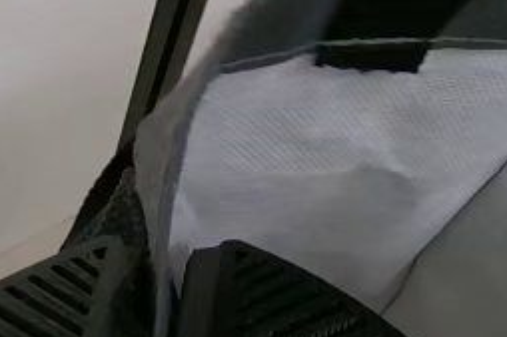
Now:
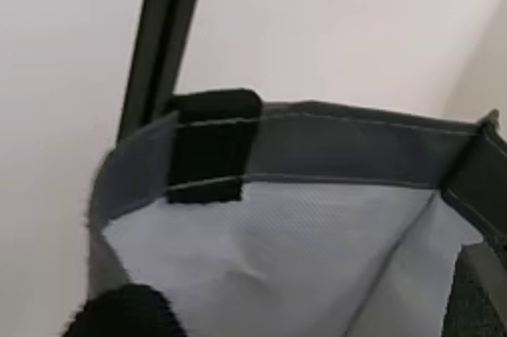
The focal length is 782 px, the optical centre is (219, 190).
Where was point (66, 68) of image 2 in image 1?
out of view
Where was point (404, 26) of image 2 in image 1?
out of view
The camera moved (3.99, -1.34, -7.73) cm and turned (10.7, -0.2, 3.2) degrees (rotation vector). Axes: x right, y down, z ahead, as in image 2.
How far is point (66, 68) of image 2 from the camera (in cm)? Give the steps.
In image 1: out of view, so can't triangulate
Depth by eye ≈ 39.7 cm
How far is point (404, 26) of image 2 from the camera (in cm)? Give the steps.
In image 1: out of view, so can't triangulate
Depth by eye ≈ 66.2 cm
